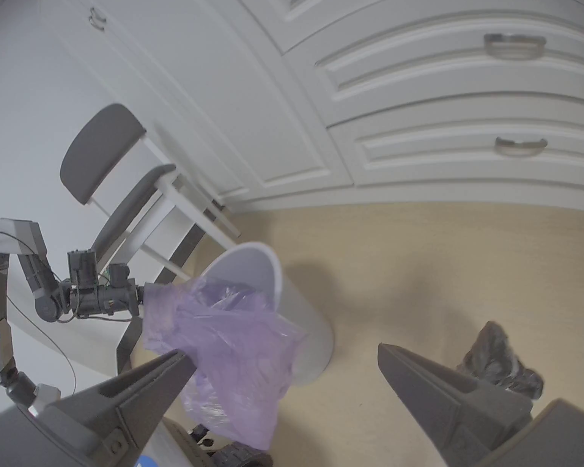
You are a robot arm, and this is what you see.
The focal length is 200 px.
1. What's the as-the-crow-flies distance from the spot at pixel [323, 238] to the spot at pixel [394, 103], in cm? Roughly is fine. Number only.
39
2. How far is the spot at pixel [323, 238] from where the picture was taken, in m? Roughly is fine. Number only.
0.59
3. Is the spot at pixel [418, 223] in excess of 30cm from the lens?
yes
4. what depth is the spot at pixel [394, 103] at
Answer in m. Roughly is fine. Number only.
0.31
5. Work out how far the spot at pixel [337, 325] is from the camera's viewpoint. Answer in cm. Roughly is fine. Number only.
39
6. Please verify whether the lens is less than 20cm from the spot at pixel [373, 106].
no
